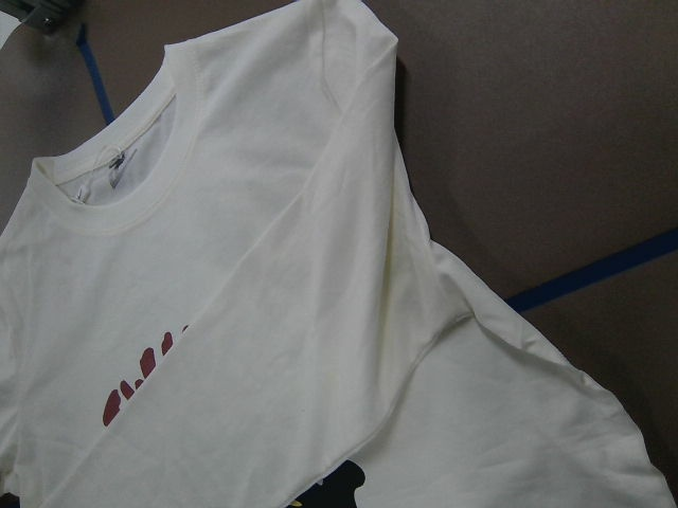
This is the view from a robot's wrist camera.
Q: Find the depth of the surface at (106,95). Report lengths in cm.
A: 40.7 cm
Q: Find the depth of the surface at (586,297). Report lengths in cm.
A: 25.5 cm
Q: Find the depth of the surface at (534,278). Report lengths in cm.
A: 26.7 cm
